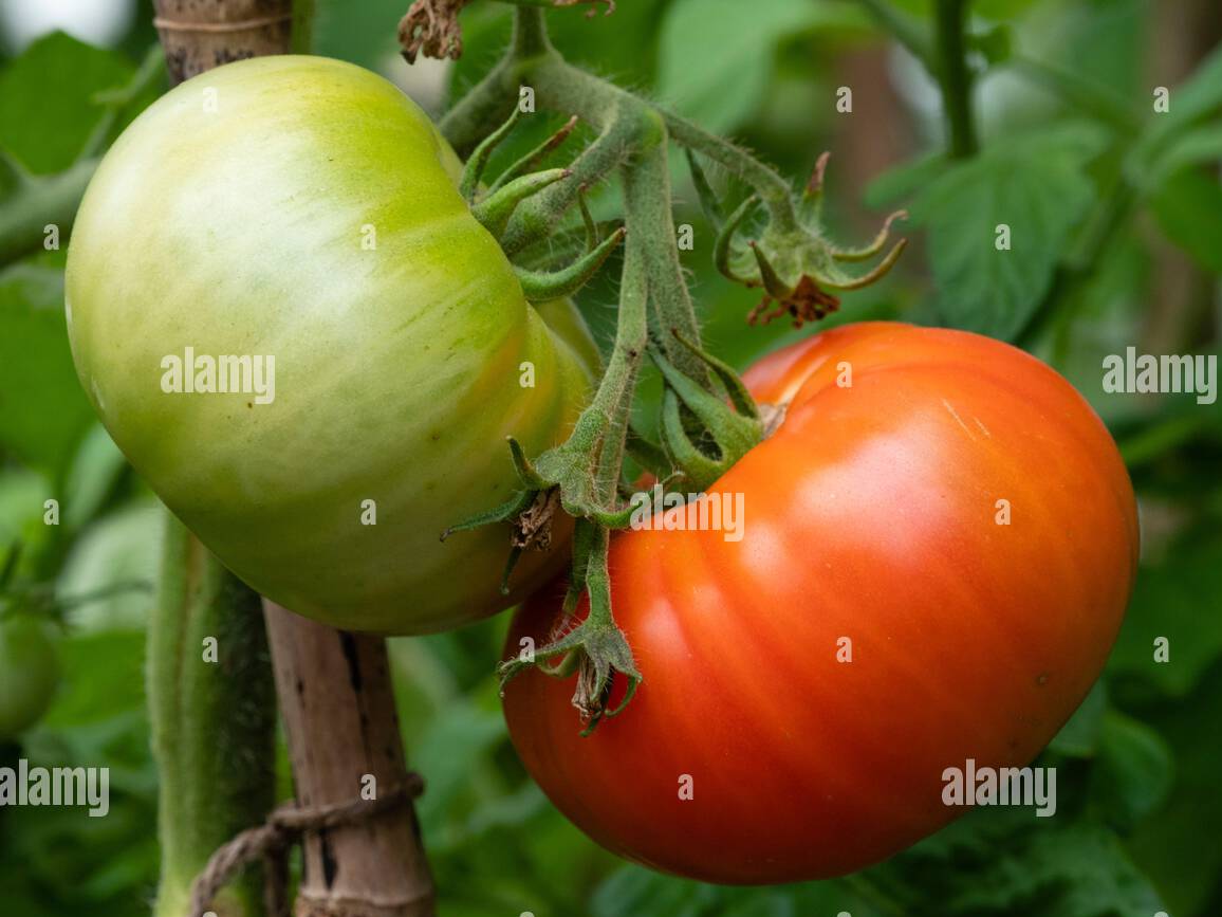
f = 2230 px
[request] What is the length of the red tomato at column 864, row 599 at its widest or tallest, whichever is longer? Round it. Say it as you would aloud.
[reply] nine centimetres
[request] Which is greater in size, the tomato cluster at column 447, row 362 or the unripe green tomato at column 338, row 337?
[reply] the tomato cluster
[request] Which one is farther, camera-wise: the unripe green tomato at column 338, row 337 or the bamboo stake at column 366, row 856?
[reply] the bamboo stake
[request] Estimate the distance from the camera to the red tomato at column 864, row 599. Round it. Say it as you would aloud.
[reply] twenty-nine centimetres
